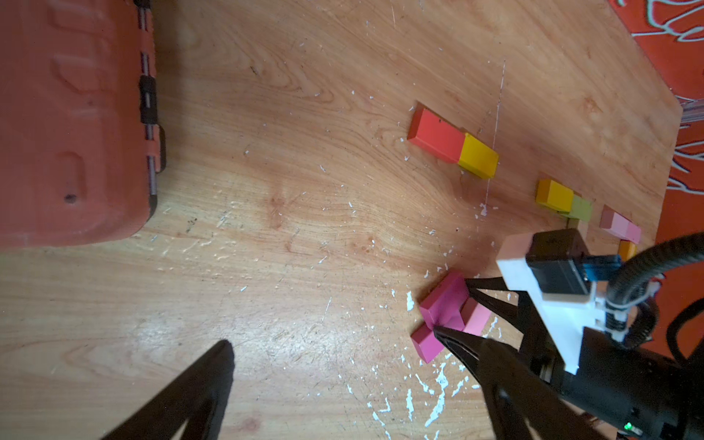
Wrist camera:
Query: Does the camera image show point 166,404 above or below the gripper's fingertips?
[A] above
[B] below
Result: B
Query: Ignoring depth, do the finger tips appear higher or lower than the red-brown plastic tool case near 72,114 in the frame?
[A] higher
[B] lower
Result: B
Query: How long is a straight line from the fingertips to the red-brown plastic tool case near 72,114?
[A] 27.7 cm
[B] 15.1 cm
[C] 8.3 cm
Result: B
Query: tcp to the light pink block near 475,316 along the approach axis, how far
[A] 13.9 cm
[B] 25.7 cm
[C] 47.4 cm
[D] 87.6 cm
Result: A
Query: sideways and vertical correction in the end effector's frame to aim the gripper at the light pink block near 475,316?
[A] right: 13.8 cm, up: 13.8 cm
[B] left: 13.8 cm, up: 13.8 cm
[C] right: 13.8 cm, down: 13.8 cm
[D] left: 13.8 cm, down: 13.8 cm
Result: C
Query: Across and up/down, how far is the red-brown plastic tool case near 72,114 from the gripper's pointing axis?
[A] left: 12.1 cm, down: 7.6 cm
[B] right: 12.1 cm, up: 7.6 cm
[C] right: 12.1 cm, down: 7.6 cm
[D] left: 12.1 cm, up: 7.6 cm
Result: D
